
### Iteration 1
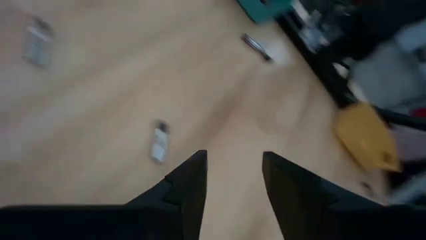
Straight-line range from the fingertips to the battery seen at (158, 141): 138 mm.

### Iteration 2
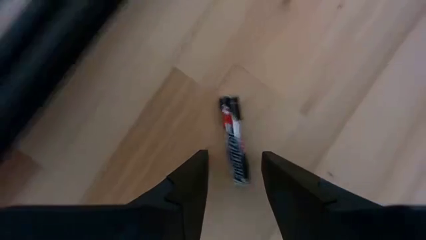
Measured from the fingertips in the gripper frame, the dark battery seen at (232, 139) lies 1 mm to the left, 12 mm up and 2 mm back.
